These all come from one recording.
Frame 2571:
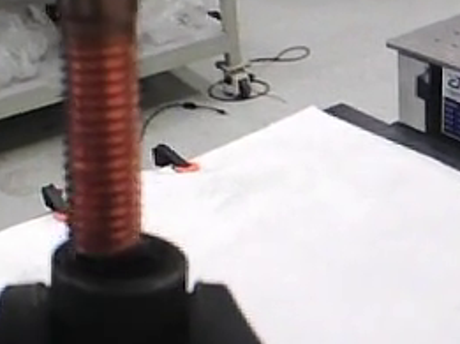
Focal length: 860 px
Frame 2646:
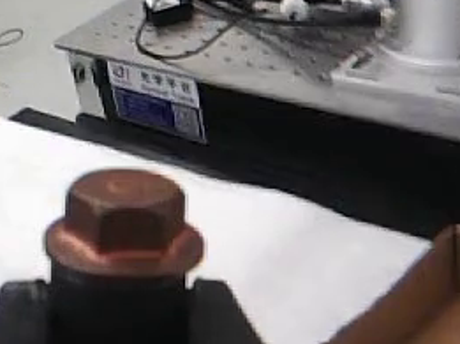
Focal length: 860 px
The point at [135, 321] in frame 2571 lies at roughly 4.0 in from the camera.
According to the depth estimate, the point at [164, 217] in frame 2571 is 29.1 in from the camera.
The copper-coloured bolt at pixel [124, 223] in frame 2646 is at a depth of 4.0 in.
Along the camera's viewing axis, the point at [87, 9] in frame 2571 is 3.8 in out.
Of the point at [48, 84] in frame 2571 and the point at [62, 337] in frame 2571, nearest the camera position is the point at [62, 337] in frame 2571.
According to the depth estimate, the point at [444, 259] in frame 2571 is 25.8 in from the camera.
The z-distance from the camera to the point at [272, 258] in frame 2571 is 26.5 in.
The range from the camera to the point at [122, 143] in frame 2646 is 31.7 in.
